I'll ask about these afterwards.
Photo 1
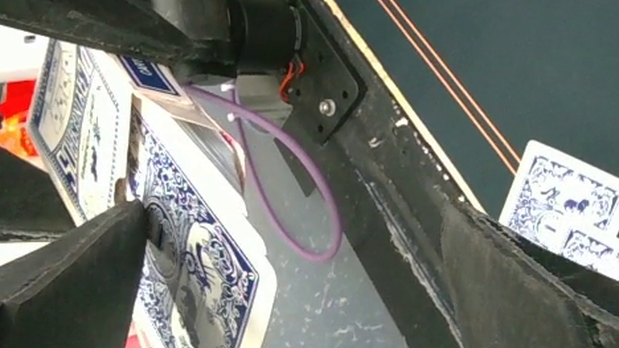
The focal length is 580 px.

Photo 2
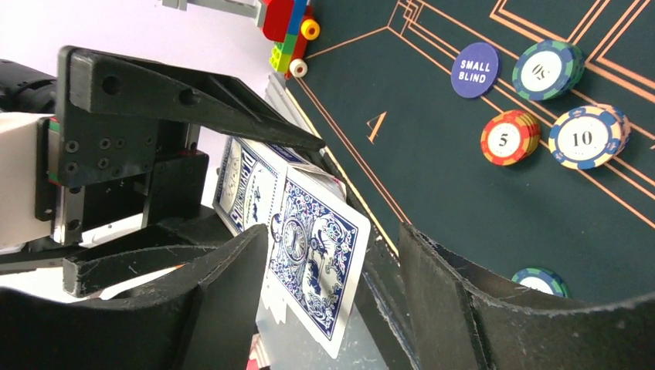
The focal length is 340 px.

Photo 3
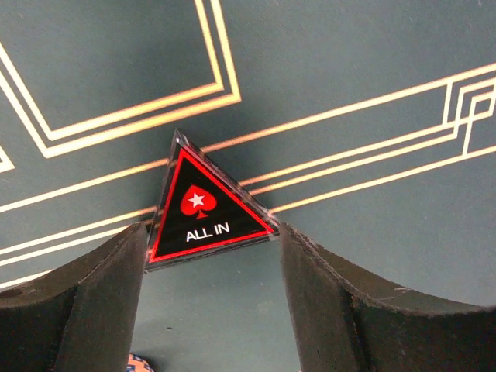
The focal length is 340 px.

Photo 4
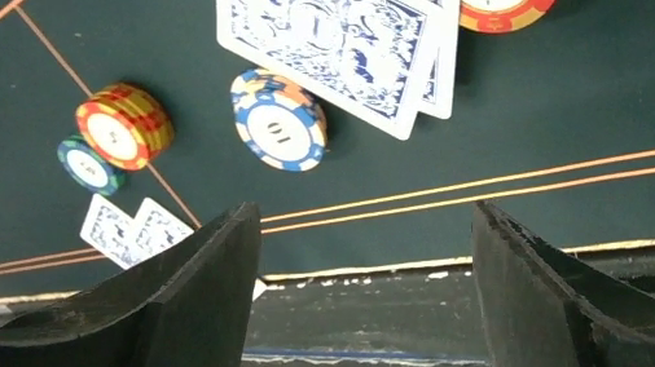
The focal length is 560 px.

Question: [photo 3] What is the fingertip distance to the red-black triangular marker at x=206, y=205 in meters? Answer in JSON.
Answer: {"answer_m": 0.020}

